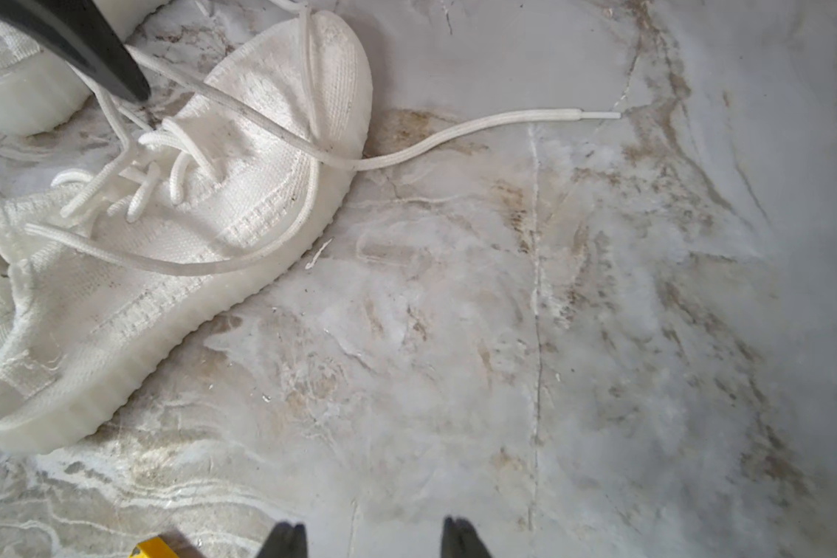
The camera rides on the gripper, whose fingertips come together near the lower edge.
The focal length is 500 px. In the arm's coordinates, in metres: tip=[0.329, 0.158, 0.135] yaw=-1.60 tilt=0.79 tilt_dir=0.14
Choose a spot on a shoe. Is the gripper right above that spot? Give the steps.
Shoe: pixel (17, 88)
Where the gripper would land: (422, 487)
Error right in the image ≈ -0.203 m
Error up in the image ≈ 0.175 m
Image right, in the arm's axes = (cos(yaw), sin(yaw)) = (cos(-1.60), sin(-1.60)) = (-0.029, -1.000)
Image up, in the arm's axes = (-sin(yaw), cos(yaw)) = (1.000, -0.029)
Move = error right * image right + error up * image up = -0.203 * (-0.029, -1.000) + 0.175 * (1.000, -0.029) = (0.181, 0.198) m
New position = tip + move = (0.329, 0.158) + (0.181, 0.198) = (0.510, 0.356) m
Distance to move = sqrt(0.181^2 + 0.198^2) = 0.268 m
Lined up (within 0.02 m)? 0.268 >= 0.02, so no
